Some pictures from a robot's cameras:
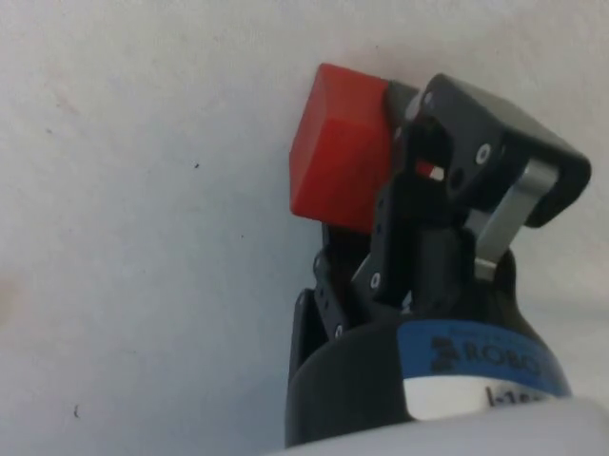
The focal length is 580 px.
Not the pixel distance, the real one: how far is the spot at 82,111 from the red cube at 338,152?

Approx. 4.8 in.

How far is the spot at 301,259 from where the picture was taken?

Approx. 12.8 in.

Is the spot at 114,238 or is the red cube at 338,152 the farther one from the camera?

The spot at 114,238.

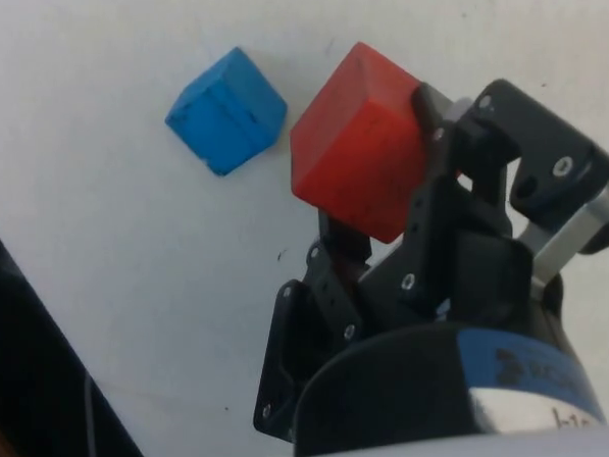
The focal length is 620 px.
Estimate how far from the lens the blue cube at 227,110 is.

Approx. 14.5 in.

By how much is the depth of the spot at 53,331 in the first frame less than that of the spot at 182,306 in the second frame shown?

7.4 in.

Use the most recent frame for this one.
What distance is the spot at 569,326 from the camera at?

Approx. 19.8 in.

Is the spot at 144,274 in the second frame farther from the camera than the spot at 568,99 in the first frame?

Yes.

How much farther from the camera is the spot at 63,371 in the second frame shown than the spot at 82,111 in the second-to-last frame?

15.9 in.

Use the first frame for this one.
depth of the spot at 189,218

Approx. 12.0 in.

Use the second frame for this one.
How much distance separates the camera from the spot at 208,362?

Approx. 22.8 in.

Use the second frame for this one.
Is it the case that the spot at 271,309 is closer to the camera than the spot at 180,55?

No.

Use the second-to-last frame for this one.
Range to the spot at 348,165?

Approx. 8.9 in.

